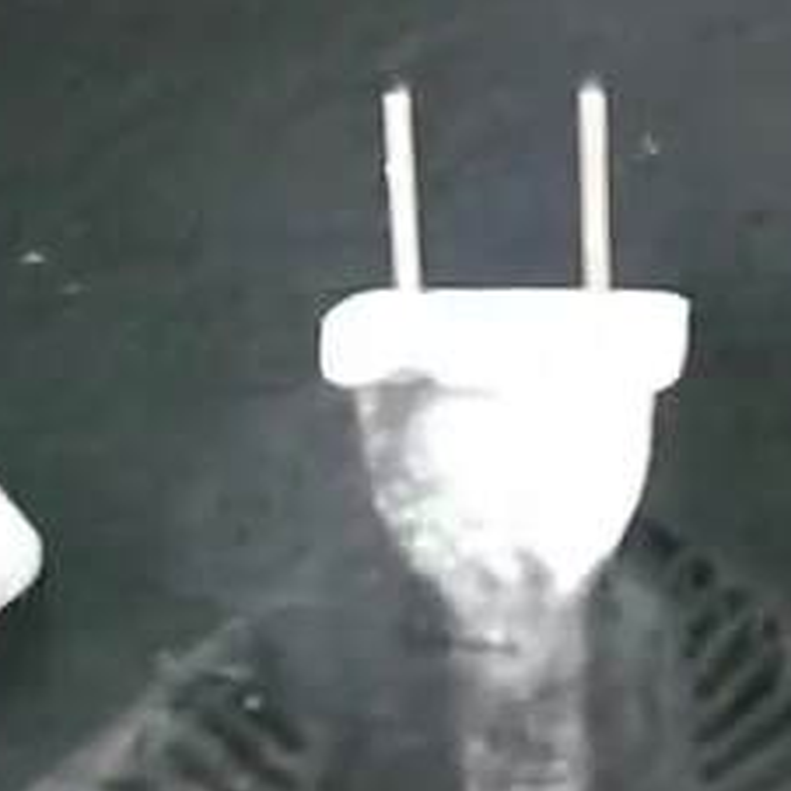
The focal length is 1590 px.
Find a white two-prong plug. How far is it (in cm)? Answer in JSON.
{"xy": [502, 397], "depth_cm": 11.3}
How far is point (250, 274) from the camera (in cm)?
14.5
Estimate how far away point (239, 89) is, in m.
0.143
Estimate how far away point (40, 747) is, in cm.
14.9
